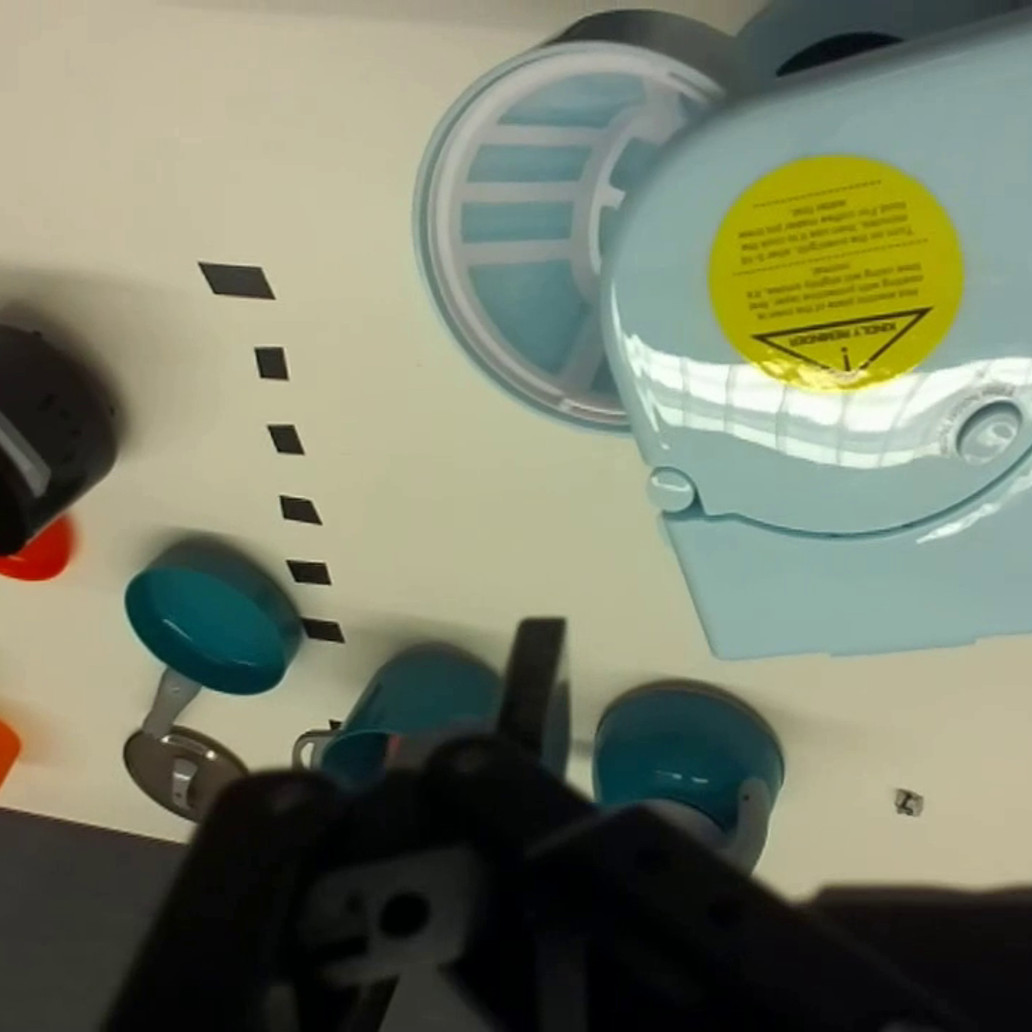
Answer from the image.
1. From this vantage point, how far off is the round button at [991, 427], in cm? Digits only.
28.2
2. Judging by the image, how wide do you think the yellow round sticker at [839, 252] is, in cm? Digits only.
6.4
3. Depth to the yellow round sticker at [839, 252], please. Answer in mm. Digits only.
264
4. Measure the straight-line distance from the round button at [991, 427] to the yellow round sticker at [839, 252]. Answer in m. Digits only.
0.064
